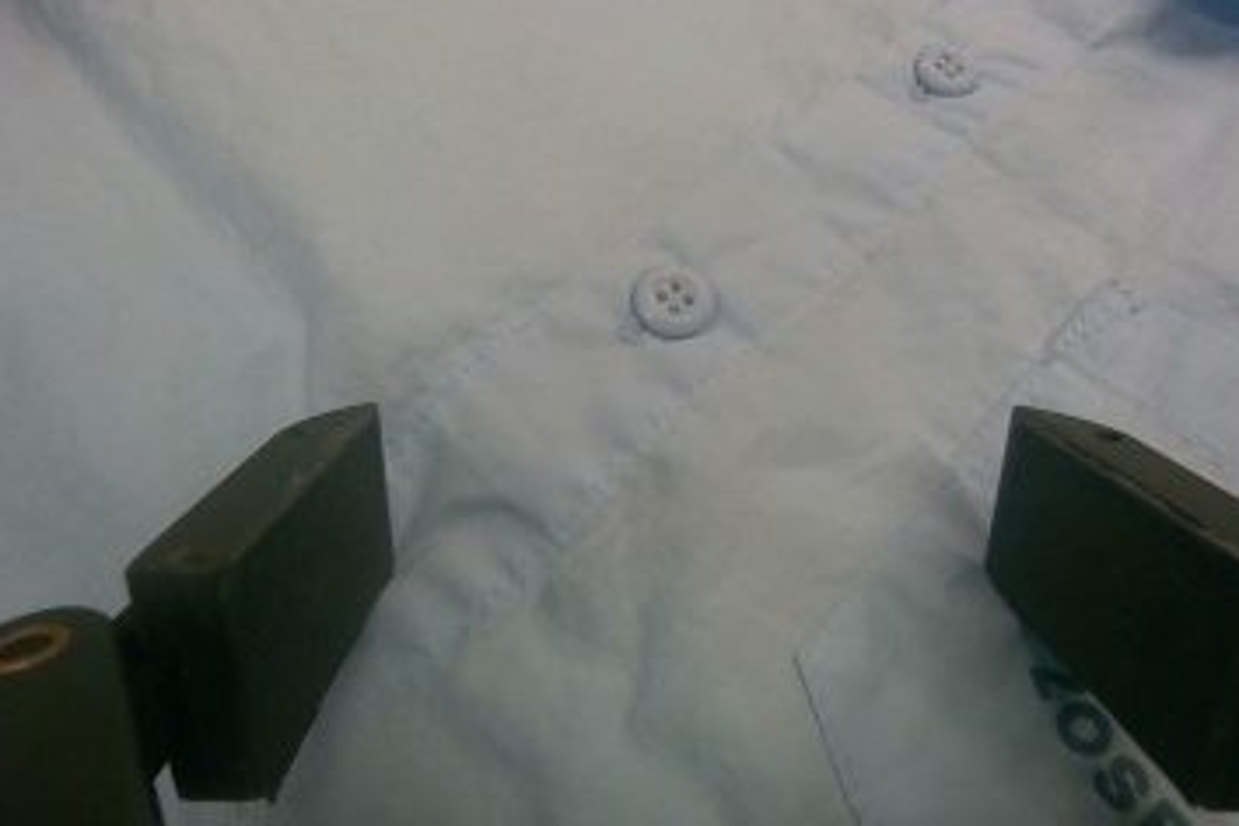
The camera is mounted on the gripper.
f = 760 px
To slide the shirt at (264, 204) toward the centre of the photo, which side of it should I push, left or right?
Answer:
left
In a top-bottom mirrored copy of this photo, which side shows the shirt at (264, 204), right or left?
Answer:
left
